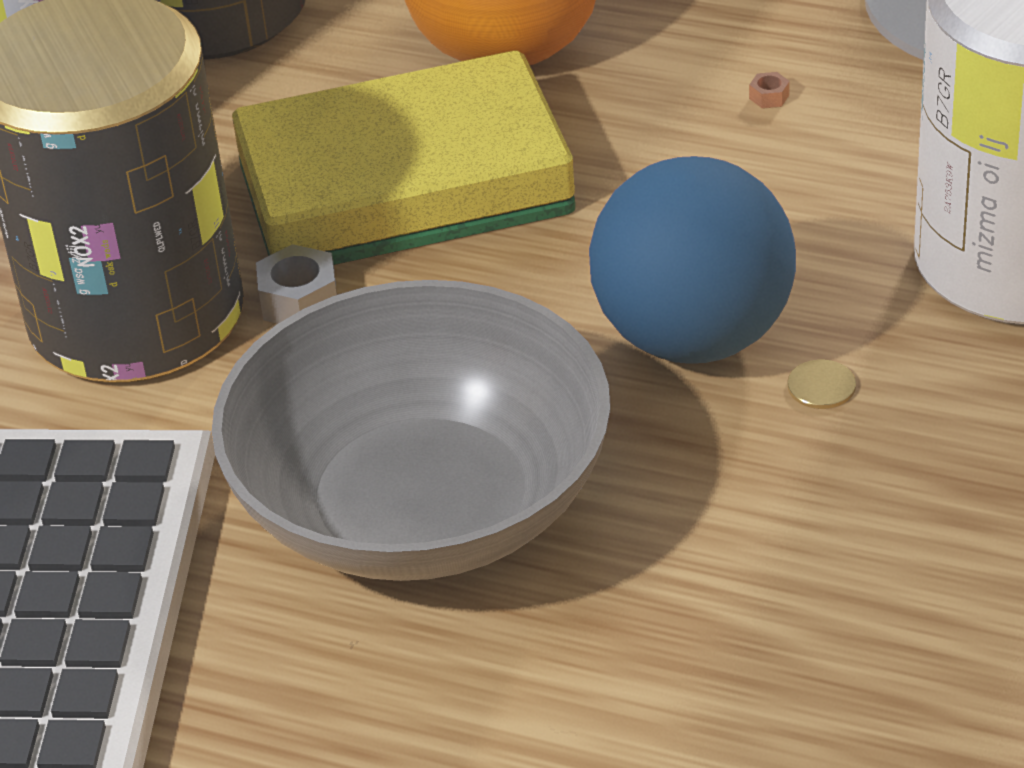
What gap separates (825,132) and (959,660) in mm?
255

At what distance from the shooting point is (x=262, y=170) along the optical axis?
897 mm

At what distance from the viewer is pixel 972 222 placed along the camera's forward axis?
2.711ft

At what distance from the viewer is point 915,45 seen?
0.964 meters

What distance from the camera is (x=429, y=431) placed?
825 millimetres

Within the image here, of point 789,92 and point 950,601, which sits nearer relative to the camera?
point 950,601

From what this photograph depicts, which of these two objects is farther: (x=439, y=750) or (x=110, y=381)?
(x=110, y=381)

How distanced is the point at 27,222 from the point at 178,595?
13.2cm

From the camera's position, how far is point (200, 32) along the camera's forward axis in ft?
3.208

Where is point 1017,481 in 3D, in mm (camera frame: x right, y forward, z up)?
(155, 797, -30)

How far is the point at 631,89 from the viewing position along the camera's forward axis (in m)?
0.961

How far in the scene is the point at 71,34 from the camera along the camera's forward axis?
815 mm

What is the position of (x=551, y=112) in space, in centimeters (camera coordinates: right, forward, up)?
(1.4, 91.5, 9.6)

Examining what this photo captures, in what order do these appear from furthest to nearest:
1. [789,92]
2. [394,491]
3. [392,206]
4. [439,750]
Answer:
[789,92] > [392,206] > [394,491] > [439,750]

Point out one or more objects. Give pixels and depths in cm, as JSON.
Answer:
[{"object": "nut", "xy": [769, 90], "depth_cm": 94.4}, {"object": "sponge", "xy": [405, 159], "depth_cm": 89.7}]

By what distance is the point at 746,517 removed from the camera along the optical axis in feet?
2.602

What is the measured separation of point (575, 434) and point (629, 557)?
42mm

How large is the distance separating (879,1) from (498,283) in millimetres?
209
